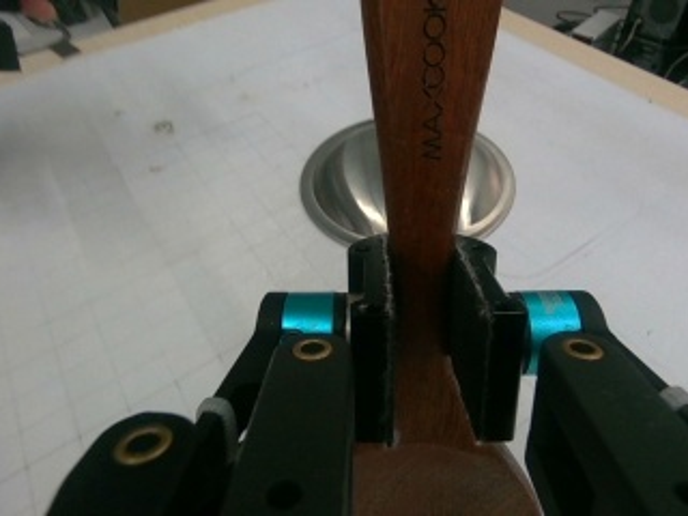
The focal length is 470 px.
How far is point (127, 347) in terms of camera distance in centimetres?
25.9

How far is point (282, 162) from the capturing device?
351 mm

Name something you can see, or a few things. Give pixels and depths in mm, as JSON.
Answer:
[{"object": "wooden spoon", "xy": [428, 138], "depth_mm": 80}]

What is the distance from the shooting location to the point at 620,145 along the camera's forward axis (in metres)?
0.332

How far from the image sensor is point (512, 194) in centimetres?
30.5

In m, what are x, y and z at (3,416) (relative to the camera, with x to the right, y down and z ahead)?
(-0.168, 0.078, 0.239)

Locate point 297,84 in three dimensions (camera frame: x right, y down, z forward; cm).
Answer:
(-4.1, -15.6, 42.3)

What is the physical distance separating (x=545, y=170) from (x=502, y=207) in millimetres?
54

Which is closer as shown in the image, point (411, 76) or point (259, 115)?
point (411, 76)

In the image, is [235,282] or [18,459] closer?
[18,459]

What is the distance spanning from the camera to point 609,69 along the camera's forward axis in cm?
40.5

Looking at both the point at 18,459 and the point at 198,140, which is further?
the point at 198,140

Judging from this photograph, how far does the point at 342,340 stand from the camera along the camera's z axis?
69 mm

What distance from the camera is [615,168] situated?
1.039ft

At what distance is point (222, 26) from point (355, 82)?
197 mm

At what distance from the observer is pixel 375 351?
0.243 feet

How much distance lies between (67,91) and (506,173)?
40.5 cm

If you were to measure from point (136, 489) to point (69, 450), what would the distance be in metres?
0.217
